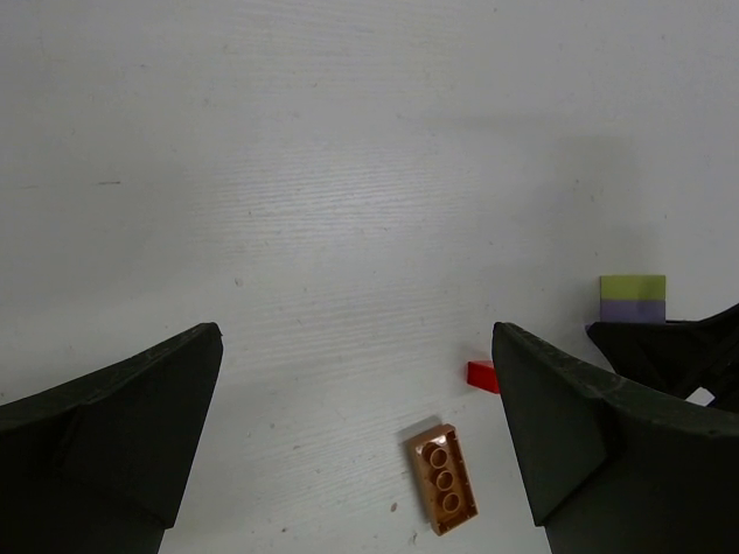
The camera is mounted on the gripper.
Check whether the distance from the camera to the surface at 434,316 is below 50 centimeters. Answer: yes
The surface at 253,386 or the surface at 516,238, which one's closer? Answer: surface at 253,386
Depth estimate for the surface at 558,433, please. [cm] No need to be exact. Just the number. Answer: 10
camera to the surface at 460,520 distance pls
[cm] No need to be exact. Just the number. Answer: 29
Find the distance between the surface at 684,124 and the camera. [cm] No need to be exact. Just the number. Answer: 40
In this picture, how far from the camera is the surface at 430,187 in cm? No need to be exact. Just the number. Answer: 30
